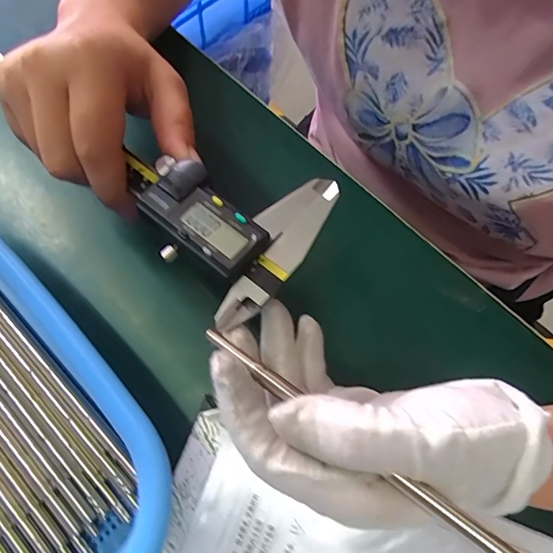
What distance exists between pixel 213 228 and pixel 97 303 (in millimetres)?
113

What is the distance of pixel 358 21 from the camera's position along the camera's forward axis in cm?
22.7

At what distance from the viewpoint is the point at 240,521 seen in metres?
0.206

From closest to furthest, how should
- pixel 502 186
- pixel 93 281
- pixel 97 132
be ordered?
1. pixel 97 132
2. pixel 502 186
3. pixel 93 281

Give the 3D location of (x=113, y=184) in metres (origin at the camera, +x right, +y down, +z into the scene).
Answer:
(-0.077, -0.042, 0.200)

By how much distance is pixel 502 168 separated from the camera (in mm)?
233

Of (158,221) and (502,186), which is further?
(502,186)

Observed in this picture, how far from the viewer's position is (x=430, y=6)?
216 mm

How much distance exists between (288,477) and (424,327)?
0.453ft

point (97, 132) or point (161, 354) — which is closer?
point (97, 132)

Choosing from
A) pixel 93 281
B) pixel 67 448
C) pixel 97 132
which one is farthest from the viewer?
pixel 93 281

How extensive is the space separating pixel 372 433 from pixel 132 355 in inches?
6.14

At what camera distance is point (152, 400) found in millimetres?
233

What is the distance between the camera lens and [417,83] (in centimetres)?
23.2

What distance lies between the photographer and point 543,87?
0.211 metres

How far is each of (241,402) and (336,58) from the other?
0.633 ft

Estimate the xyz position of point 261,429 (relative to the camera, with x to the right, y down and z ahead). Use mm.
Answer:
(-6, 58, 156)

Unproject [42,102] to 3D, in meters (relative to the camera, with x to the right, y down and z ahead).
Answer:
(-0.103, -0.076, 0.189)

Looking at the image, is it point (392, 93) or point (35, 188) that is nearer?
point (392, 93)

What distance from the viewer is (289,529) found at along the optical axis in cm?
20.6

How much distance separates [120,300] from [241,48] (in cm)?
62.2

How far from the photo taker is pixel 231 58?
2.411 ft

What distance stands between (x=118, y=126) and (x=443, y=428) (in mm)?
181
